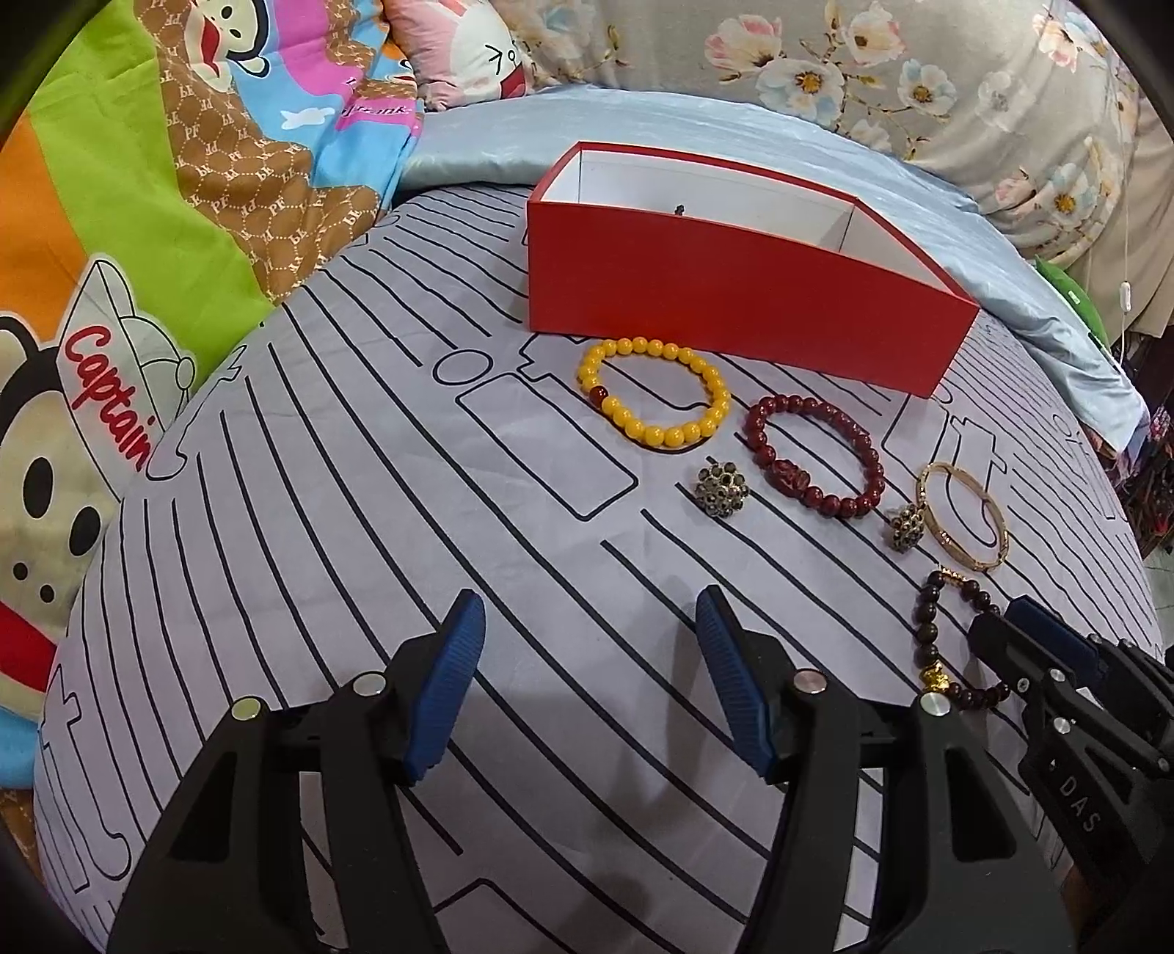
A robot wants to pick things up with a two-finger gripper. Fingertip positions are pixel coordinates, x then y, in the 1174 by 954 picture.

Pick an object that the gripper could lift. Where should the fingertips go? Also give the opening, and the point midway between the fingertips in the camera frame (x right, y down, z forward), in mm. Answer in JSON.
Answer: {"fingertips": [[680, 525], [751, 467]], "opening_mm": 40, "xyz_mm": [45, 6, 151]}

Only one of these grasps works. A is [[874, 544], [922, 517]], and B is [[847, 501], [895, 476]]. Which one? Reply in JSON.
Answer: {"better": "A", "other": "misses"}

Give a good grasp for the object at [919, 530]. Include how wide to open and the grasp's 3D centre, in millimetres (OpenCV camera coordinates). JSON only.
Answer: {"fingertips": [[871, 560], [923, 503]], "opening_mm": 49, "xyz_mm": [123, 21, 146]}

